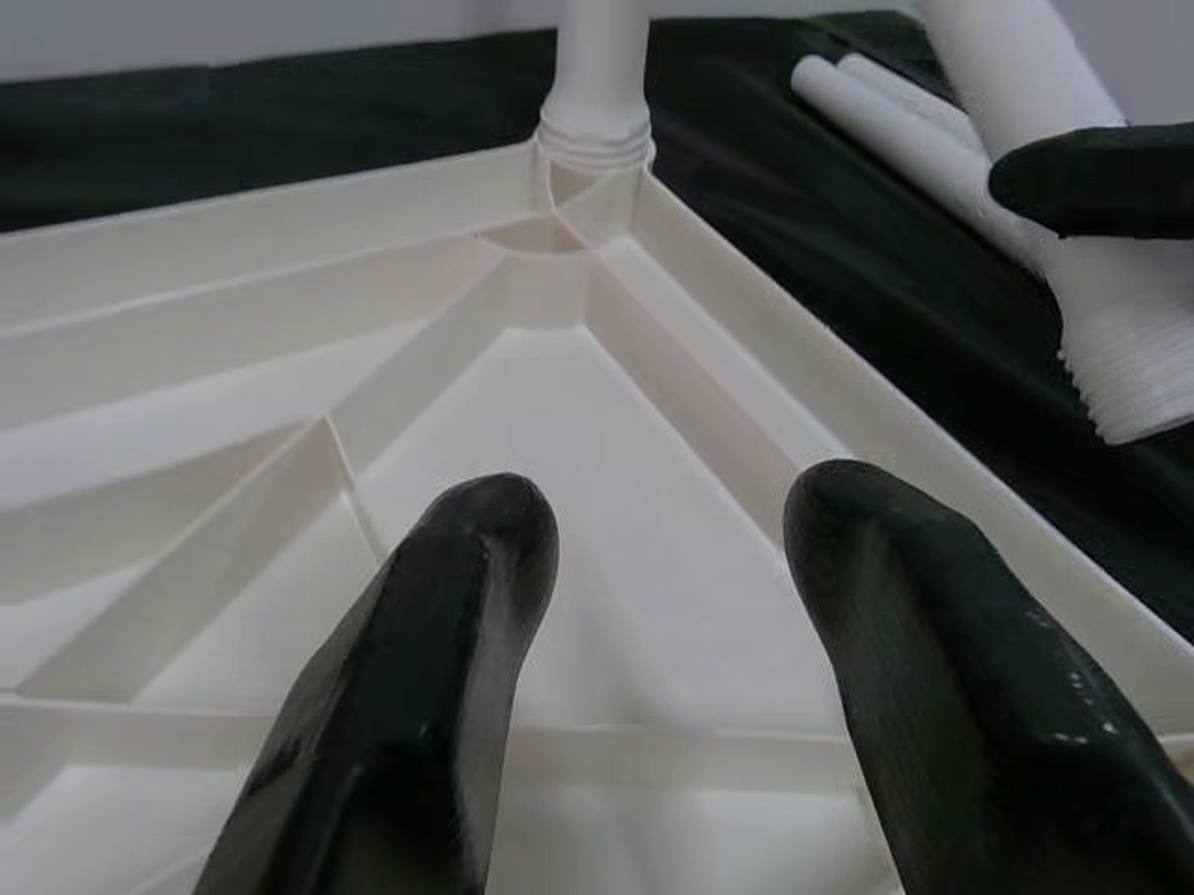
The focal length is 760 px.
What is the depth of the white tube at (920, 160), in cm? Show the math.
Real size: about 3.3 cm
Opposite edges: (907, 178), (943, 131)
Size in the image = sqrt((943 - 907)^2 + (178 - 131)^2) = 59 px
Distance from the camera = focal length * real size / size in the image = 760 * 3.3 / 59 = 42.5 cm
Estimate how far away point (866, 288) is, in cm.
33.3
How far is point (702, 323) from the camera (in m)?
0.29
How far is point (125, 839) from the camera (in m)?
0.15
